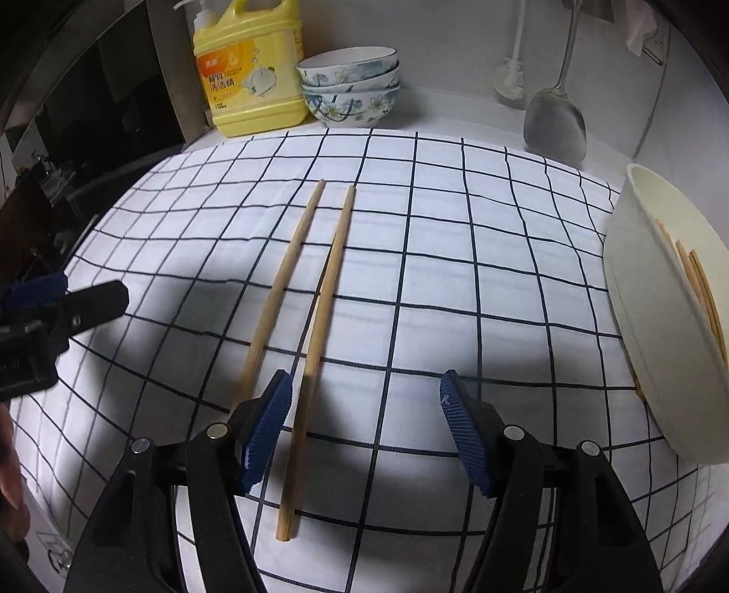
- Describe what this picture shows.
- A gripper with blue-padded fingers is above a white cloth with a black grid, where two wooden chopsticks lie, with stacked bowls and a yellow jug behind them and a pale container on the right.
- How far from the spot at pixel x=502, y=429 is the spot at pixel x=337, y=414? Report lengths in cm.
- Around 7.6 centimeters.
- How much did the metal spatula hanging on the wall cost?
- I can't tell what it cost from the photo.
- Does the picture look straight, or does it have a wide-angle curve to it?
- It has a wide-angle curve, with the cloth's lines visibly bending and the corners darkened.
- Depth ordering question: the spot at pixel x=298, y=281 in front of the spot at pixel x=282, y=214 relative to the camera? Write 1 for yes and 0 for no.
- 1
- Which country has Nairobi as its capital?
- Kenya
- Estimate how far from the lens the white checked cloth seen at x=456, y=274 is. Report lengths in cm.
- Somewhere near 16.5 centimeters.
